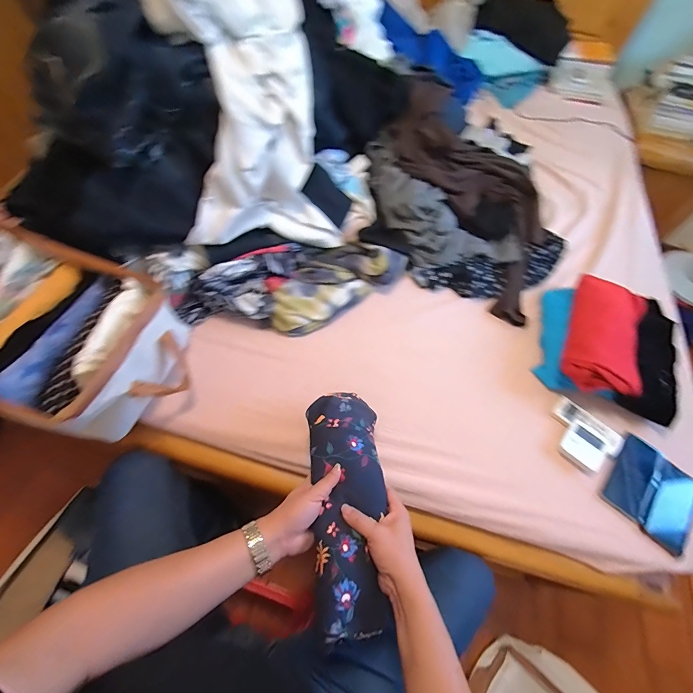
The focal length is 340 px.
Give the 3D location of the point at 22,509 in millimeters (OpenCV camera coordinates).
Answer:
(-977, 490, 1038)

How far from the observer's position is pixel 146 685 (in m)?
0.328

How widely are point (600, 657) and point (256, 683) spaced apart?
3.450 ft

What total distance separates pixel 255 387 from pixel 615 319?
77.6cm

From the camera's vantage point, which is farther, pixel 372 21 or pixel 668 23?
pixel 668 23

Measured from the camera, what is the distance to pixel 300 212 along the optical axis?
78.5 cm

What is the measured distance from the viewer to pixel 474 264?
34.91 inches

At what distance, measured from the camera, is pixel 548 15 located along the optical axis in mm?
1231

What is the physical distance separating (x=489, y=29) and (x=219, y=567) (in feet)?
5.931

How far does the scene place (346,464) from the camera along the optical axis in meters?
0.541

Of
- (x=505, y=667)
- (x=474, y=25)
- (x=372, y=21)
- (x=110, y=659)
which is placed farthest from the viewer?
(x=474, y=25)

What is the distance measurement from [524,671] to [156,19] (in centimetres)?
158.9

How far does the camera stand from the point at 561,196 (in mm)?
1057

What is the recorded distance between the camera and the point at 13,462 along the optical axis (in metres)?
1.008

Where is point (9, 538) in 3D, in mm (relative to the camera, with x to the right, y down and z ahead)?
(-1010, 573, 1031)

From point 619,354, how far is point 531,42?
4.295ft

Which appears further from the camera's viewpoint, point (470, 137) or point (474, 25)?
point (474, 25)

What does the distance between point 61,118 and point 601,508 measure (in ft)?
3.795

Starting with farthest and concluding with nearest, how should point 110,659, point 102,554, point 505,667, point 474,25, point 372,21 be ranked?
point 474,25 > point 372,21 > point 505,667 > point 102,554 > point 110,659

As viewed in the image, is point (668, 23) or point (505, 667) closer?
point (505, 667)

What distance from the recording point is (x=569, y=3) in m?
1.337

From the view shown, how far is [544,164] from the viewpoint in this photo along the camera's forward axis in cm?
111.3

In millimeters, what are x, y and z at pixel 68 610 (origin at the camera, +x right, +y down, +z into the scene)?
(-282, 268, 350)
